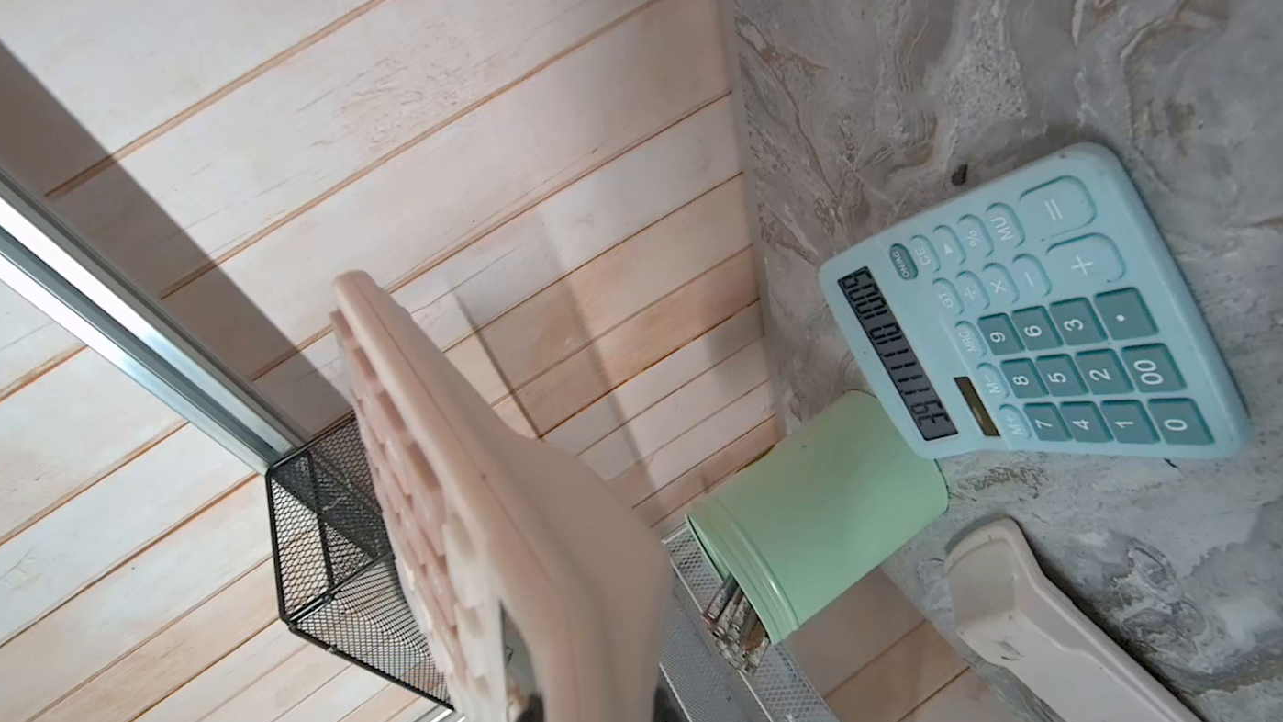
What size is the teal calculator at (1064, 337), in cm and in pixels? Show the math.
Real size: about 14.9 cm
Edge pixels: (894, 421), (1182, 280)
Apparent size = sqrt((1182 - 894)^2 + (421 - 280)^2) = 321 px
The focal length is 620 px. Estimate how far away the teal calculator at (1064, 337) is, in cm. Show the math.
Distance from the camera = focal length * real size / apparent size = 620 * 14.9 / 321 = 28.8 cm
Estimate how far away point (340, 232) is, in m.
0.39
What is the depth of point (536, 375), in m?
0.53
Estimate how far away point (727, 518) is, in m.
0.43
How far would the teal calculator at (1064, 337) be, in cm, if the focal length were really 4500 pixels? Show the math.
Distance from the camera = focal length * real size / apparent size = 4500 * 14.9 / 321 = 208.9 cm
